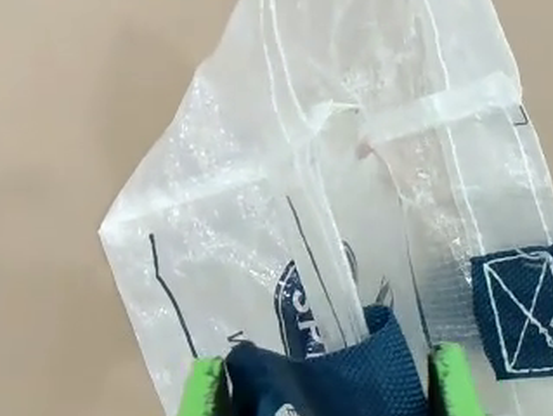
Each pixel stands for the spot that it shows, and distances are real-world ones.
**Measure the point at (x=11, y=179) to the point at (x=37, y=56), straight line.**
78 mm.

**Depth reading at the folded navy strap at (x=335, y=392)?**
128 mm.

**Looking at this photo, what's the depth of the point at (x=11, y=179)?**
363 mm.

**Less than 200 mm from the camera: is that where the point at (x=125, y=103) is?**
No.

